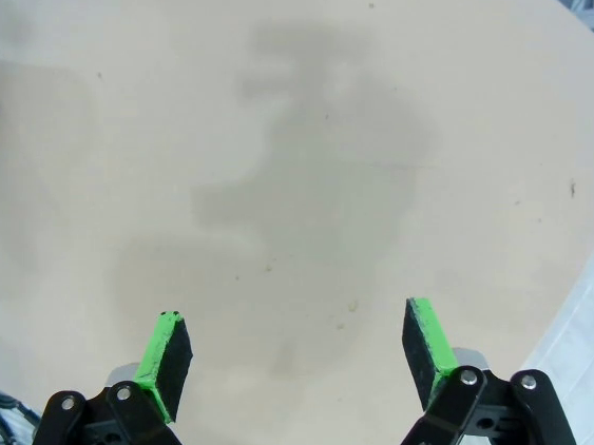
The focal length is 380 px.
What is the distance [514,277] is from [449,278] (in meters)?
0.071

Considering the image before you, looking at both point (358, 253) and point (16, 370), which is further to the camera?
point (16, 370)

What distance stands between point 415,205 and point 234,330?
181mm

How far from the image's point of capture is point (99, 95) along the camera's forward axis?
0.242 metres

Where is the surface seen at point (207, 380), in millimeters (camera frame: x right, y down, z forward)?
(-84, 148, 332)

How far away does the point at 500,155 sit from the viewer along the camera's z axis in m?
0.274

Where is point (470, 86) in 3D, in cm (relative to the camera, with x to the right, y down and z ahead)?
(13.0, -10.2, 25.5)

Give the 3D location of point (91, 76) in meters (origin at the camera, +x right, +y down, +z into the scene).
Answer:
(-0.150, -0.107, 0.237)

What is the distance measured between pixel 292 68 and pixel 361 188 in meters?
0.099

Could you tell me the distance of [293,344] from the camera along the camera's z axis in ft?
1.055

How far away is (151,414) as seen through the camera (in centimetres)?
8.1

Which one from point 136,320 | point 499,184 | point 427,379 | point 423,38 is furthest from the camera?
point 136,320

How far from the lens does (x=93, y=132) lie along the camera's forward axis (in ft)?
0.823

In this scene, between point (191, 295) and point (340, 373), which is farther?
point (340, 373)

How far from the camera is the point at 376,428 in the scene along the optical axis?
0.371m

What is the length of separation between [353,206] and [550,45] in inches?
8.62

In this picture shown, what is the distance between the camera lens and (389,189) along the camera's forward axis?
0.915 feet

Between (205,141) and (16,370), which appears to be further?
(16,370)

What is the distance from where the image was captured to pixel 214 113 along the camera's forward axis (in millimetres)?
253

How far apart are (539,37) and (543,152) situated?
0.098 m

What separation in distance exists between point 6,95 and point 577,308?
0.720m

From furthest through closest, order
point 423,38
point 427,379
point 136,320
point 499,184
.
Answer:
point 136,320 → point 499,184 → point 423,38 → point 427,379

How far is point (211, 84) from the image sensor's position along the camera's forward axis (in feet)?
0.809
